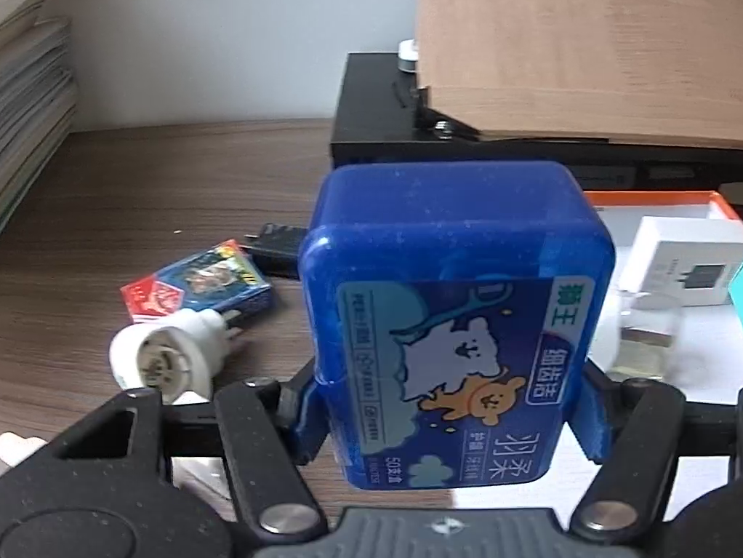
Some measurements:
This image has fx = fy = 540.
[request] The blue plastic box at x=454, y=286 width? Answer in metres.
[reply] about 0.054 metres
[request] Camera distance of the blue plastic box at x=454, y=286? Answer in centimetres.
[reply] about 9.4 centimetres
